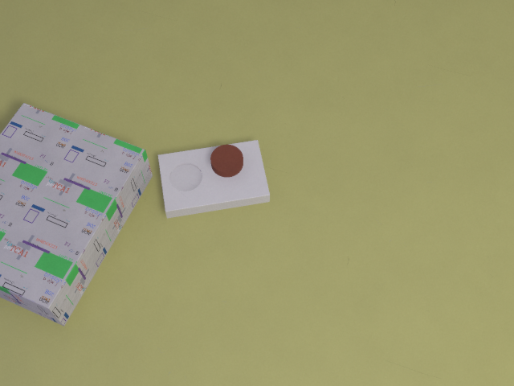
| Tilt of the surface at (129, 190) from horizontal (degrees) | 90 |
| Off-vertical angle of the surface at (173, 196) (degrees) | 90 |
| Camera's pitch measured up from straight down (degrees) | 28 |
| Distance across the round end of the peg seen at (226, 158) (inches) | 1.5 |
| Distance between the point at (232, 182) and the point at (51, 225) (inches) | 8.1 |
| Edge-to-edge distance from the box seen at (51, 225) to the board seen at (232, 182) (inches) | 0.4 |
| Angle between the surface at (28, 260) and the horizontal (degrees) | 0 |
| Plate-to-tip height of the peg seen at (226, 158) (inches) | 0.4 |
